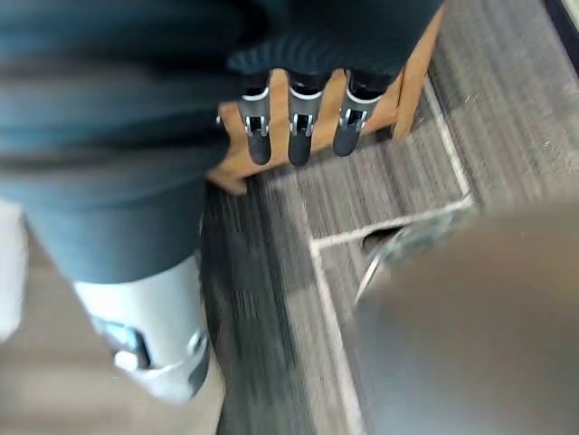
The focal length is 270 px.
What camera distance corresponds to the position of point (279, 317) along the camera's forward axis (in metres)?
0.684

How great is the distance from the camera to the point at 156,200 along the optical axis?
9.9 cm

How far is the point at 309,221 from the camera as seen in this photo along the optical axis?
0.700 meters

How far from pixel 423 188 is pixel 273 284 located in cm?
42.8

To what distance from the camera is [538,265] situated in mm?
145

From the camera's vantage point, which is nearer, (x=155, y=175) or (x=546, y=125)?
(x=155, y=175)

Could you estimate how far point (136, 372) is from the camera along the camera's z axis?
0.155 m

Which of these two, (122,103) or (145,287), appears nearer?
(122,103)

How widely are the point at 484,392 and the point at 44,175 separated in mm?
198

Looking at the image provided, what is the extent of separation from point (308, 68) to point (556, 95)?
84.5 cm

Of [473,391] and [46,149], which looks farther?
[473,391]

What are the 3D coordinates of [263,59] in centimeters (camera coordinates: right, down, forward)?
(-0.4, -4.0, 6.5)

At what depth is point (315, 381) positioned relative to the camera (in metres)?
0.641

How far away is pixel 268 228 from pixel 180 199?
0.620m

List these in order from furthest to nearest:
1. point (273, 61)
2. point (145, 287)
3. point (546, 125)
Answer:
point (546, 125), point (145, 287), point (273, 61)

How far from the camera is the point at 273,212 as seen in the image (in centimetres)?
73.1

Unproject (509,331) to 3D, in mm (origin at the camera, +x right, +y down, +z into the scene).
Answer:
(115, 52, 137)

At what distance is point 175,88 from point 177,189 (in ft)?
0.135

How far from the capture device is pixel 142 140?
8.0cm

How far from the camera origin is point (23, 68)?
0.165ft

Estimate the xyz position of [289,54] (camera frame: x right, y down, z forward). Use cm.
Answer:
(0.2, -4.1, 6.5)

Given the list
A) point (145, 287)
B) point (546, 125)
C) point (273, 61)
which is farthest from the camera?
point (546, 125)

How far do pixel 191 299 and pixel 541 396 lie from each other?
0.168 meters
